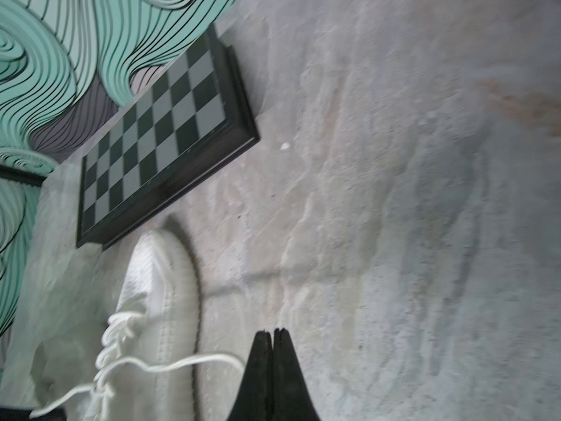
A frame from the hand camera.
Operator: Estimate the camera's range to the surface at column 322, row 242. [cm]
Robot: 19.6 cm
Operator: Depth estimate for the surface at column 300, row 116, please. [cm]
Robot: 22.7 cm
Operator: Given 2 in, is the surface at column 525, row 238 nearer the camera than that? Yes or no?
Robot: no
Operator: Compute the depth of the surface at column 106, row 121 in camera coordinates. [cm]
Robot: 54.1 cm
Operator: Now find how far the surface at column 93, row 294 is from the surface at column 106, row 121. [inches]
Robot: 15.0 in
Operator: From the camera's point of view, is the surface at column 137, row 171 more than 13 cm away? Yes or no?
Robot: yes
